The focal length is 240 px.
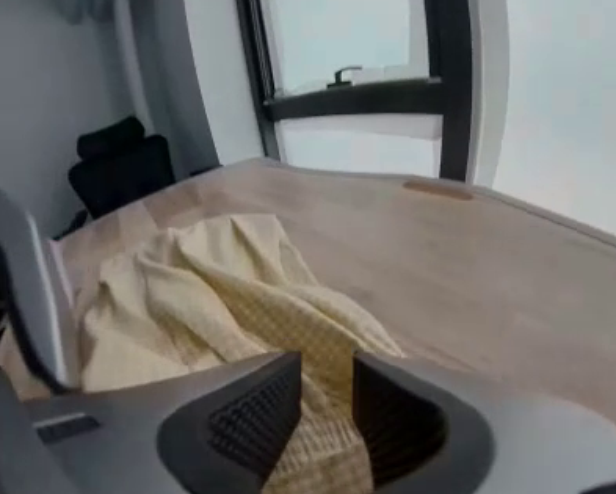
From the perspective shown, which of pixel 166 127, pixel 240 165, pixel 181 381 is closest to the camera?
pixel 181 381

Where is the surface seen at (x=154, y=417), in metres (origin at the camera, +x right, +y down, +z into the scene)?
(-0.040, 0.044, 0.048)

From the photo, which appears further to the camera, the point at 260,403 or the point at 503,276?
the point at 503,276

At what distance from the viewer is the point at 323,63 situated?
79.0 centimetres

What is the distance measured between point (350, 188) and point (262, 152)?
3.023 feet

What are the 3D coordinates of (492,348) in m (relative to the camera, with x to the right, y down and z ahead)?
(0.129, 0.074, 0.131)

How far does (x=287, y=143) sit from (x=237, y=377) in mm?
1219

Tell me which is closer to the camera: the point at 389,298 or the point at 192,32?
the point at 389,298

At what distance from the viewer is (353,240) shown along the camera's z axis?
275 mm

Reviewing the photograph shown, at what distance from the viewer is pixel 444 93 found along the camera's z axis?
472 millimetres

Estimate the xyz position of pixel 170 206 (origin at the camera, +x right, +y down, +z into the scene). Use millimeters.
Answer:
(-328, -94, 516)

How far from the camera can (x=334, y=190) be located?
0.421 m

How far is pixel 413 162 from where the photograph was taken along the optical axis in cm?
70.9

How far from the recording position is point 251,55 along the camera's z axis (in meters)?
0.908

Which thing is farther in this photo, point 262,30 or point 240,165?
point 262,30

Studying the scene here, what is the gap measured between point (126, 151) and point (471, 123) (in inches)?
55.32

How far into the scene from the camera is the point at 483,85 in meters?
0.442

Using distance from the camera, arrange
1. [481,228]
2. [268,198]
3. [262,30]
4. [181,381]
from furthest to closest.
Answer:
1. [262,30]
2. [268,198]
3. [481,228]
4. [181,381]

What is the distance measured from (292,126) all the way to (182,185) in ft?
2.090

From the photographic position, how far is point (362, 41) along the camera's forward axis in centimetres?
62.9

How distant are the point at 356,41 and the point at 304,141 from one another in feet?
1.625

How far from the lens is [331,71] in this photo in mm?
787

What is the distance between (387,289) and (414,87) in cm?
63.4
